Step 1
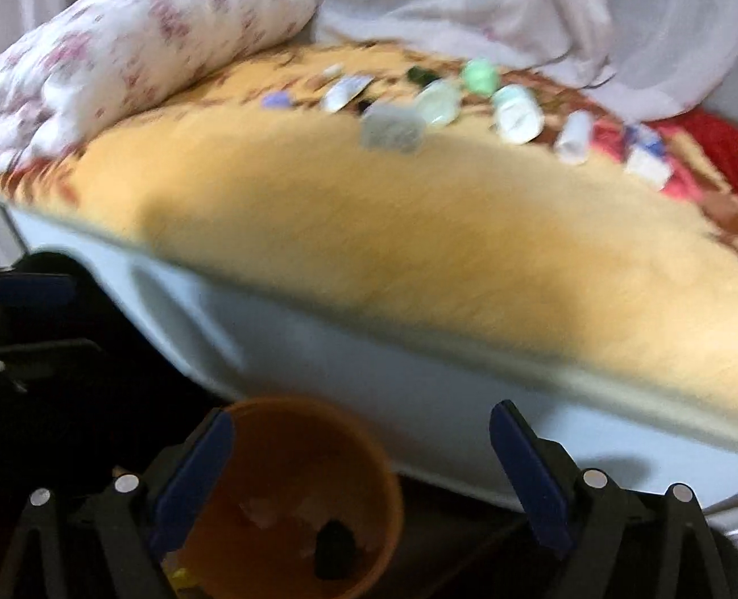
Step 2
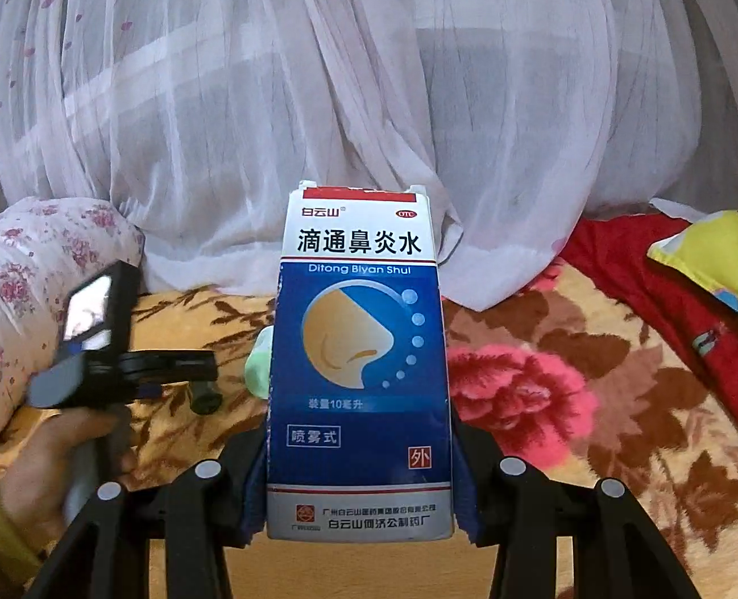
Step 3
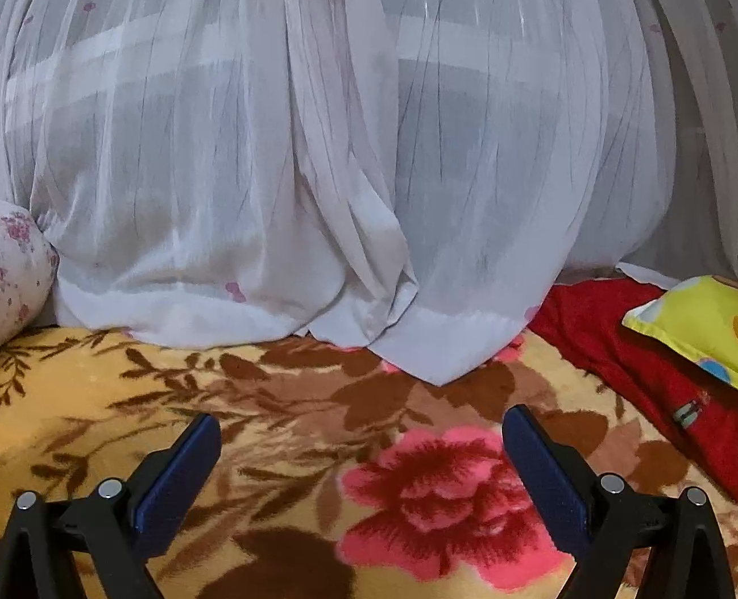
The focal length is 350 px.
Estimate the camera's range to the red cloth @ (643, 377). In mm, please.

309

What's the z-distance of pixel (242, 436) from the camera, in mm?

292

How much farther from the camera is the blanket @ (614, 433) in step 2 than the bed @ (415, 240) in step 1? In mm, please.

70

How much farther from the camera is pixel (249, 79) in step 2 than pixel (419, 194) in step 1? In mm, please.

271

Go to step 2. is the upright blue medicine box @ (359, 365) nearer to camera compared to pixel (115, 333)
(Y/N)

Y

